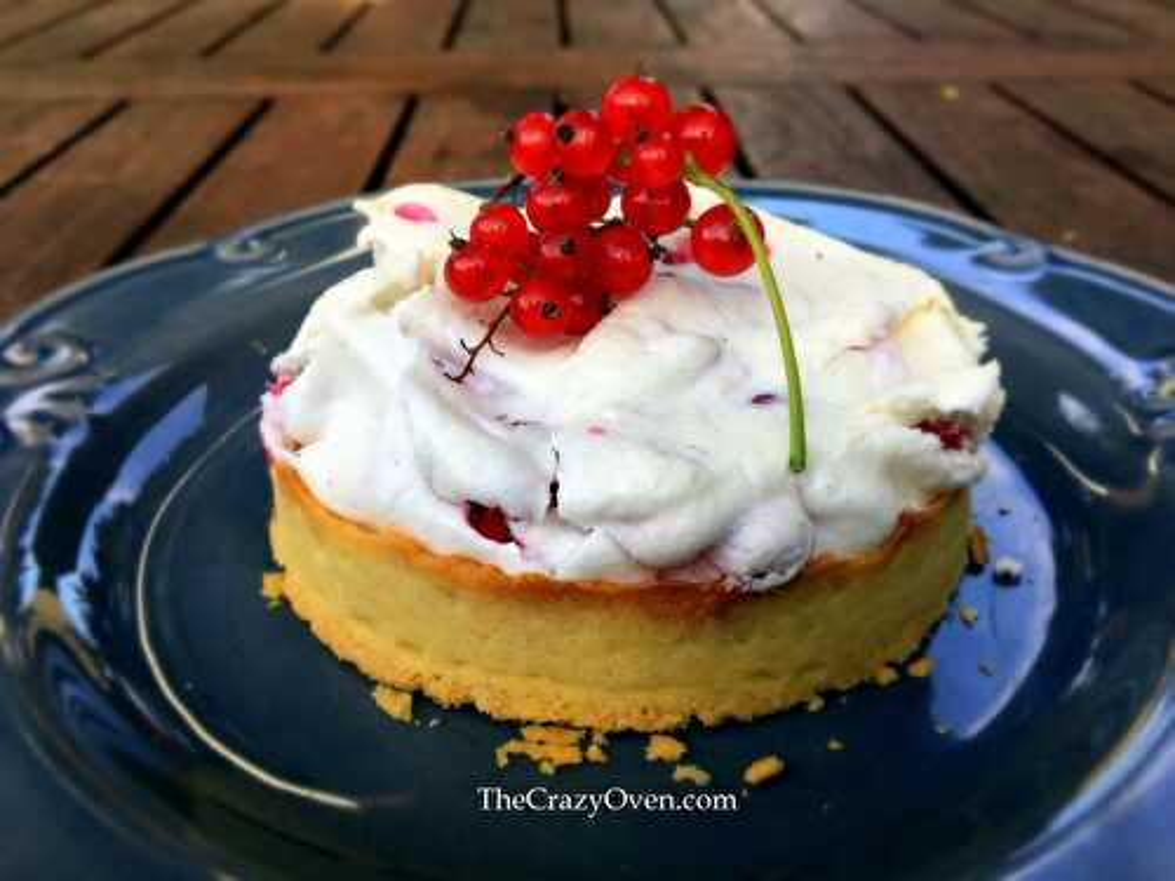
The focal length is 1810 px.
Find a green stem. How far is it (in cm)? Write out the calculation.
Position in the image: (776, 308)
Opposite edges: (689, 156), (804, 466)
Size in pixels = √((804 - 689)² + (466 - 156)²) = 331 px
Actual size ≈ 4.3 cm
Depth = focal length × actual size / size in pixels = 1810 × 4.3 / 331 = 23.5 cm
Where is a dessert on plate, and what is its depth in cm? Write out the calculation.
Position in the image: (621, 438)
Opposite edges: (262, 424), (974, 445)
Size in pixels = √((974 - 262)² + (445 - 424)²) = 712 px
Actual size ≈ 9.7 cm
Depth = focal length × actual size / size in pixels = 1810 × 9.7 / 712 = 24.7 cm
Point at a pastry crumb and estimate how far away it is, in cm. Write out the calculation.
Position in the image: (539, 755)
Opposite edges: (494, 750), (581, 757)
Size in pixels = √((581 - 494)² + (757 - 750)²) = 87 px
Actual size ≈ 1.2 cm
Depth = focal length × actual size / size in pixels = 1810 × 1.2 / 87 = 25.0 cm
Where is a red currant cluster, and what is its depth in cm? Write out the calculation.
Position in the image: (576, 203)
Opposite edges: (454, 377), (724, 116)
Size in pixels = √((724 - 454)² + (377 - 116)²) = 376 px
Actual size ≈ 5.1 cm
Depth = focal length × actual size / size in pixels = 1810 × 5.1 / 376 = 24.6 cm
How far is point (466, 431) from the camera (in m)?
0.237
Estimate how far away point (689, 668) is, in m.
0.245
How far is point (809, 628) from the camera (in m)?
0.247
